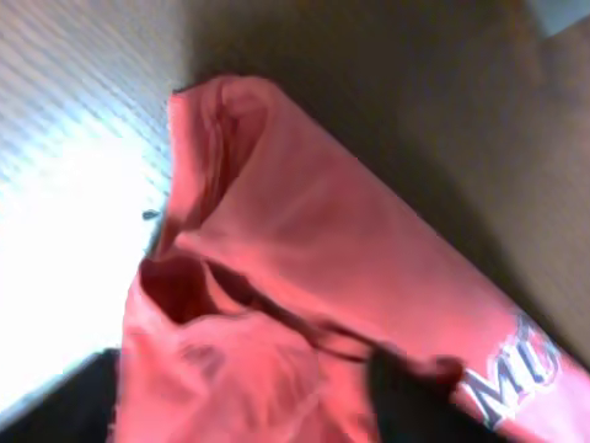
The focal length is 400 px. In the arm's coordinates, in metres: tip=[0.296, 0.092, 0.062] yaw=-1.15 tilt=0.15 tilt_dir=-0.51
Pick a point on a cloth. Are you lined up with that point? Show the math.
Cloth: pixel (298, 275)
Where the gripper would land: (224, 272)
Gap right in the image ~ 0.023 m
Gap up in the image ~ 0.003 m
Image right, in the arm's axes = (cos(yaw), sin(yaw)) = (cos(-1.15), sin(-1.15)) = (0.408, -0.913)
Image up, in the arm's axes = (-sin(yaw), cos(yaw)) = (0.913, 0.408)
Move = gap right * image right + gap up * image up = 0.023 * (0.408, -0.913) + 0.003 * (0.913, 0.408) = (0.012, -0.020) m
Goal = tip + move = (0.296, 0.092) + (0.012, -0.020) = (0.308, 0.072) m
Length of the move = sqrt(0.012**2 + (-0.020)**2) = 0.023 m
Lined up (within 0.02 m)? 0.023 >= 0.02, so no
